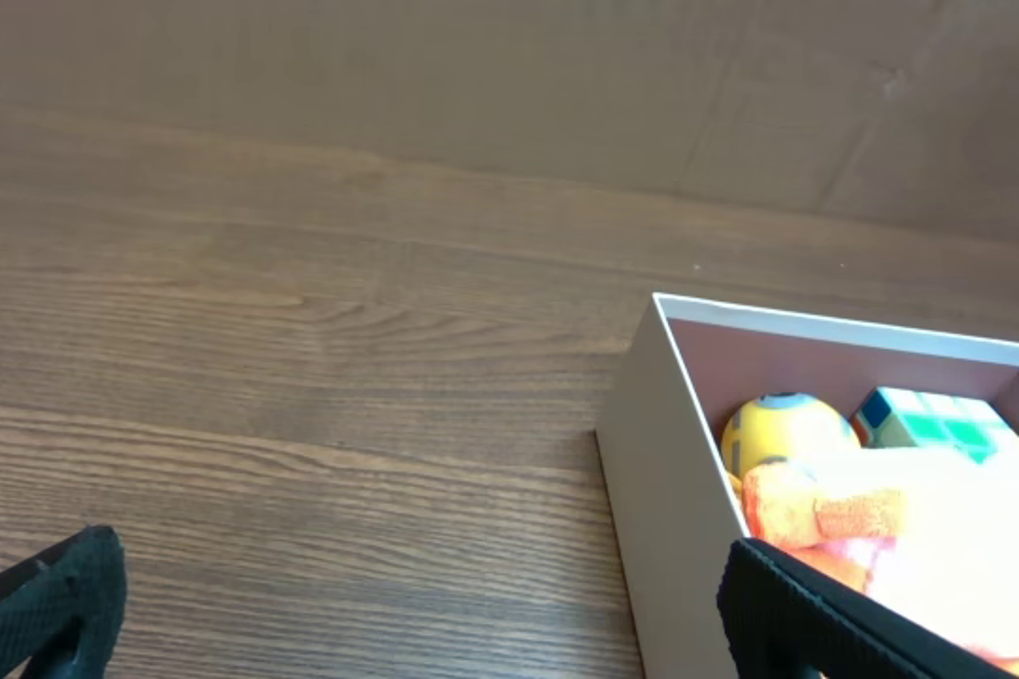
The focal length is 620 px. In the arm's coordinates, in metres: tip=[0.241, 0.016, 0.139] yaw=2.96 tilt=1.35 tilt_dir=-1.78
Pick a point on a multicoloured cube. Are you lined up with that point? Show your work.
Multicoloured cube: at (904, 417)
Going straight down, the gripper lands: below the image
Offset right in the image: about 0.243 m
Offset up in the image: about 0.150 m
Image right, in the arm's axes = (cos(yaw), sin(yaw)) = (cos(2.96), sin(2.96)) = (-0.984, 0.181)
Image up, in the arm's axes = (-sin(yaw), cos(yaw)) = (-0.181, -0.984)
Move = offset right * image right + offset up * image up = 0.243 * (-0.984, 0.181) + 0.150 * (-0.181, -0.984) = (-0.266, -0.104) m
New position = tip + move = (0.241, 0.016) + (-0.266, -0.104) = (-0.025, -0.088) m
Length of the move = sqrt((-0.266)^2 + (-0.104)^2) = 0.286 m
Lined up (within 0.02 m)? 0.286 >= 0.02, so no
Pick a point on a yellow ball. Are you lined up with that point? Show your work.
Yellow ball: at (787, 425)
Going straight down, the gripper lands: below the image
Offset right in the image: about 0.182 m
Offset up in the image: about 0.142 m
Image right, in the arm's axes = (cos(yaw), sin(yaw)) = (cos(2.96), sin(2.96)) = (-0.984, 0.181)
Image up, in the arm's axes = (-sin(yaw), cos(yaw)) = (-0.181, -0.984)
Move = offset right * image right + offset up * image up = 0.182 * (-0.984, 0.181) + 0.142 * (-0.181, -0.984) = (-0.205, -0.107) m
New position = tip + move = (0.241, 0.016) + (-0.205, -0.107) = (0.036, -0.091) m
Length of the move = sqrt((-0.205)^2 + (-0.107)^2) = 0.231 m
Lined up (within 0.02 m)? 0.231 >= 0.02, so no
